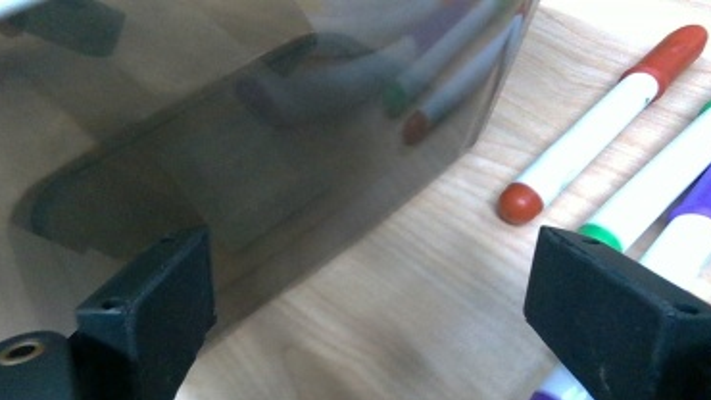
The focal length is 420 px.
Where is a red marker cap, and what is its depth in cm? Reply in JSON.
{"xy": [681, 47], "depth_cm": 17.7}
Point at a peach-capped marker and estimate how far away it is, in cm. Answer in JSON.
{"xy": [646, 79], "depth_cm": 16.9}
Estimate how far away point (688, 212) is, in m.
0.14
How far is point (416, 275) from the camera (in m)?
0.15
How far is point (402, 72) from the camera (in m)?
0.10
